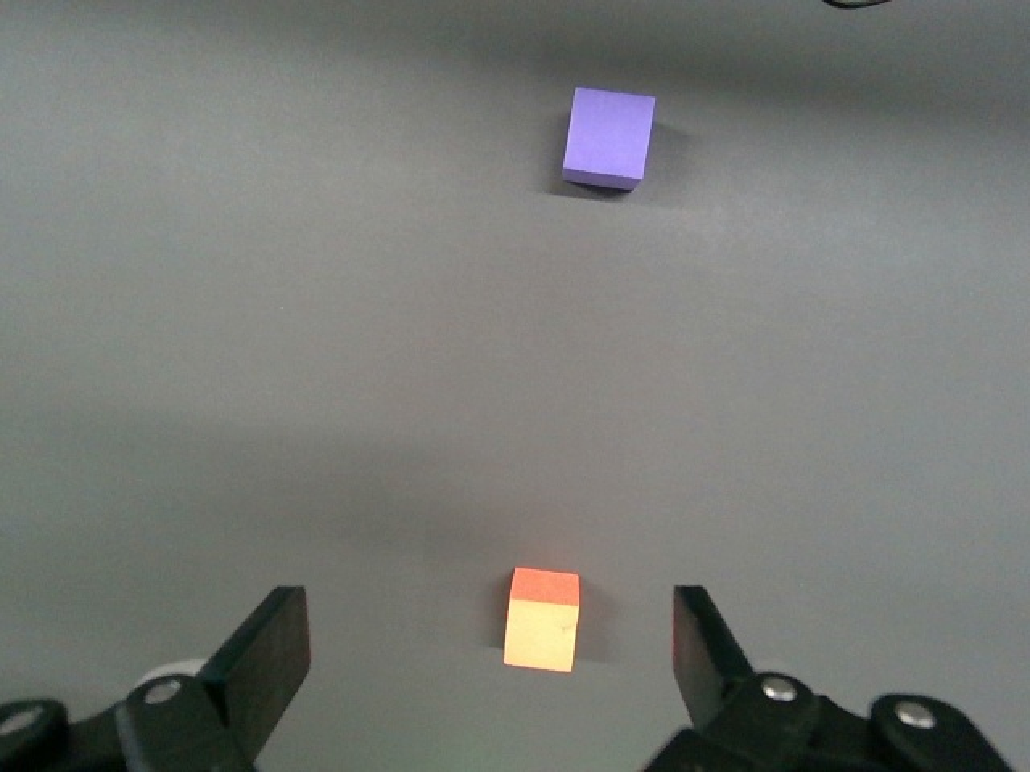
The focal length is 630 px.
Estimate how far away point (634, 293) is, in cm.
54.2
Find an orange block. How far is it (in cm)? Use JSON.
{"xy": [543, 618], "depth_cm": 53.4}
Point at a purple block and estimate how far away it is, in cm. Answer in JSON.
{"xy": [610, 135], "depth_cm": 47.2}
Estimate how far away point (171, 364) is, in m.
0.58
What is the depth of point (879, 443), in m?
0.55
